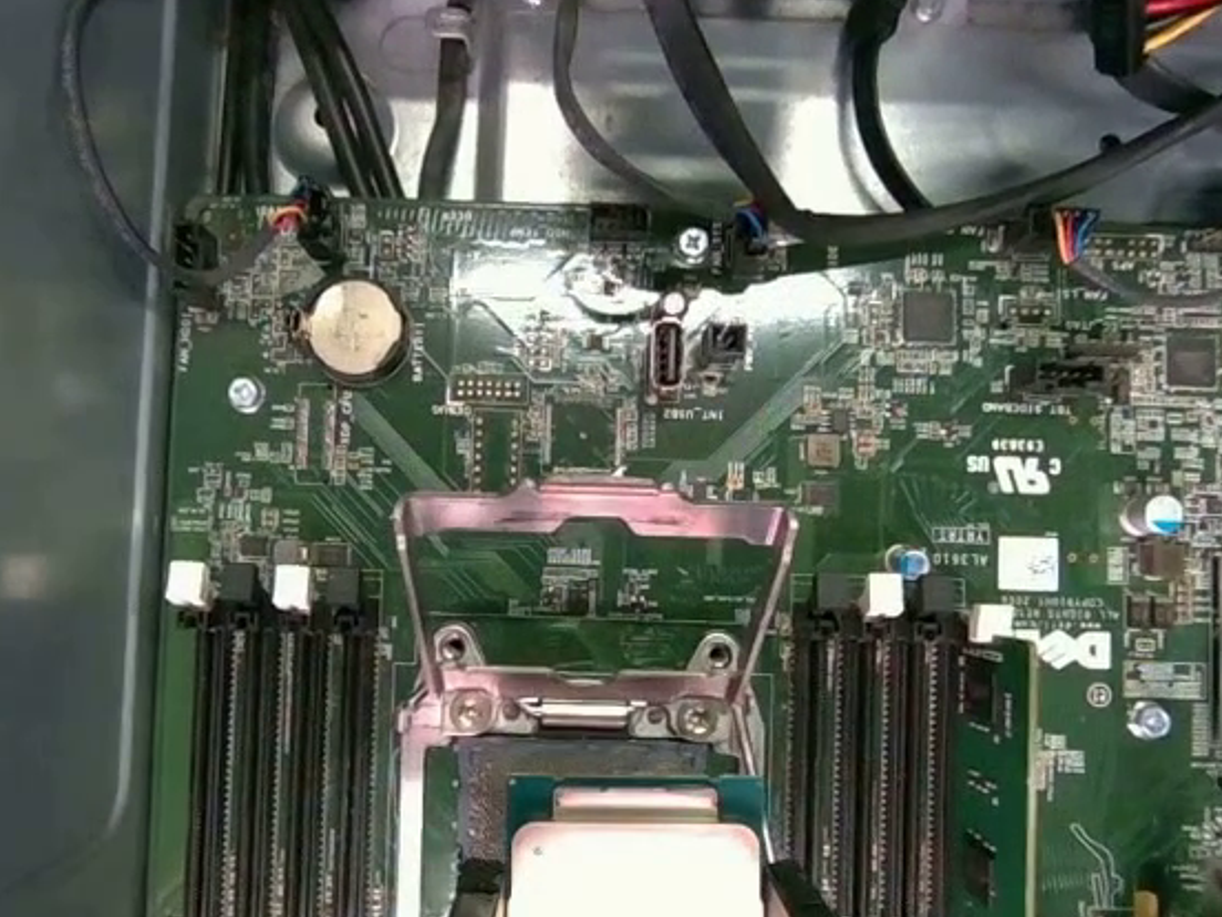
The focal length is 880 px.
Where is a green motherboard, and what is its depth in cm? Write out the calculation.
Location: (992, 437)
Endpoints: (179, 607), (1217, 627)
Span in the image = √((1217 - 179)² + (627 - 607)²) = 1038 px
Physical span ≈ 21.7 cm
Depth = focal length × physical span / span in the image = 880 × 21.7 / 1038 = 18.4 cm
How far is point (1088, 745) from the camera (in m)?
0.18
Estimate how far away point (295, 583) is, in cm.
16.7
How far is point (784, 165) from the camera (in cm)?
20.4
